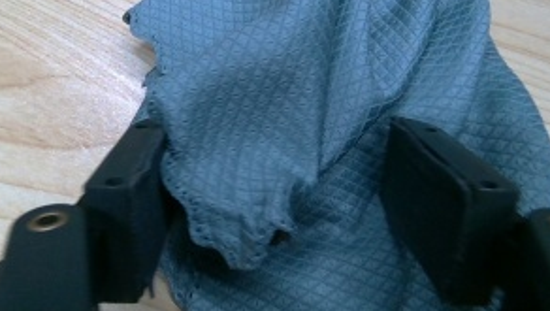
- point (475, 127) depth (from camera): 4.1 inches
- point (66, 31) depth (from camera): 5.0 inches
- point (530, 46) depth (from camera): 5.4 inches
- point (48, 238) depth (from camera): 2.3 inches
- point (147, 306) depth (from camera): 3.6 inches
- point (517, 104) depth (from camera): 4.1 inches
